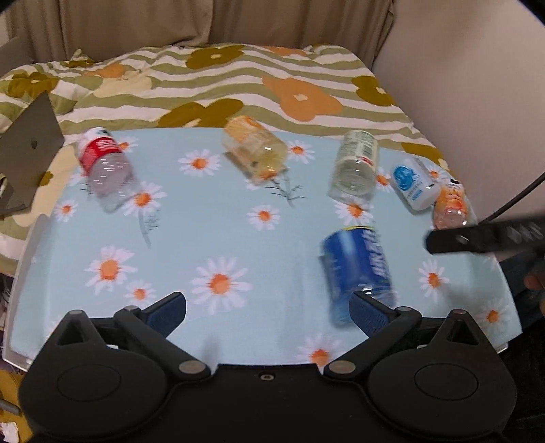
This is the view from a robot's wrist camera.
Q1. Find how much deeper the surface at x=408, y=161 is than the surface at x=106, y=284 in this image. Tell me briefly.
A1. Approximately 95 mm.

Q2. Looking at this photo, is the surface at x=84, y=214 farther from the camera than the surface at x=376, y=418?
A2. Yes

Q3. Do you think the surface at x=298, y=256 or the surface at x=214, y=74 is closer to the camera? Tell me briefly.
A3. Looks like the surface at x=298, y=256.

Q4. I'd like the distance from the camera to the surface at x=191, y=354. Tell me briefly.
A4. I'd estimate 221 mm.

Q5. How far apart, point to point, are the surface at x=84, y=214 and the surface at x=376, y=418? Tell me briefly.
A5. 367 mm

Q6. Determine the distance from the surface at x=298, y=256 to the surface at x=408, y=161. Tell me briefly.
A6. Best guess: 233 mm.

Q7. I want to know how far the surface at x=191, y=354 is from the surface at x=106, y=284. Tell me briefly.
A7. Roughly 124 mm.

